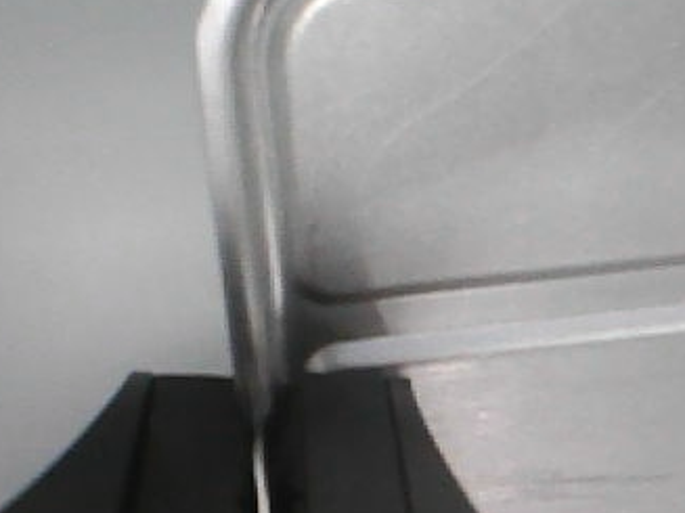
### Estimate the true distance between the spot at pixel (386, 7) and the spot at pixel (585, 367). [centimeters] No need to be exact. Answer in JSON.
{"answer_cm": 5}

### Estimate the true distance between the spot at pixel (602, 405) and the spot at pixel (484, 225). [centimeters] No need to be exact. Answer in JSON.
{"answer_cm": 3}

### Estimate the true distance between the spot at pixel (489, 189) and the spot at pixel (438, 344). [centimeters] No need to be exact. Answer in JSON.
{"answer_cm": 2}

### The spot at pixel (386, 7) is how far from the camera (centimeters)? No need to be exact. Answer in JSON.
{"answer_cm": 12}

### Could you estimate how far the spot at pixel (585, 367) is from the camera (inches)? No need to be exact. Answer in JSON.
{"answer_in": 6}

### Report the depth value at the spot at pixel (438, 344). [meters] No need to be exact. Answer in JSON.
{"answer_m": 0.13}

